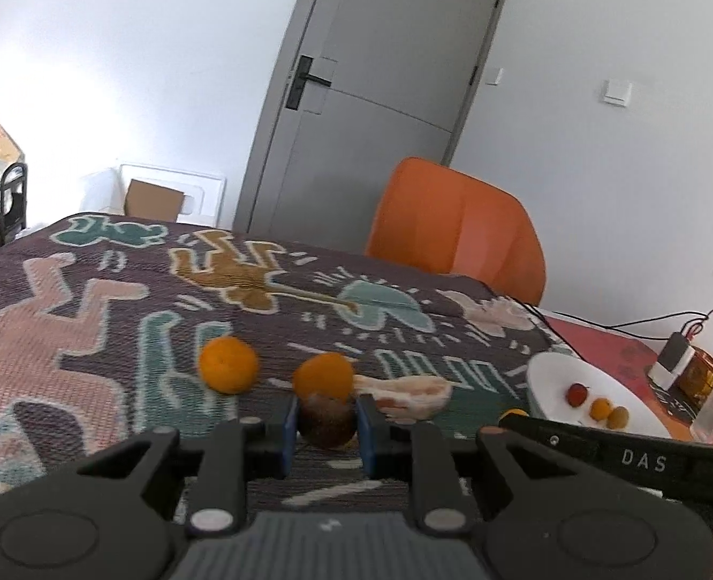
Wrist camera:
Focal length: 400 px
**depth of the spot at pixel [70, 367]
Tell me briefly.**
About 196 millimetres.

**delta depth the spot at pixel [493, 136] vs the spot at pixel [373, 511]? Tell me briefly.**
Roughly 1316 millimetres farther from the camera.

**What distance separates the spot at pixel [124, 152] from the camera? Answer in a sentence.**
That's 1360 millimetres.

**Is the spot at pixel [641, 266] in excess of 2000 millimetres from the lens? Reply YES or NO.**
NO

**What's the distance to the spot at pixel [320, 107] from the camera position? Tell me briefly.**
Close to 1521 millimetres.

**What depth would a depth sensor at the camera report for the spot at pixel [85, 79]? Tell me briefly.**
Close to 1162 millimetres.

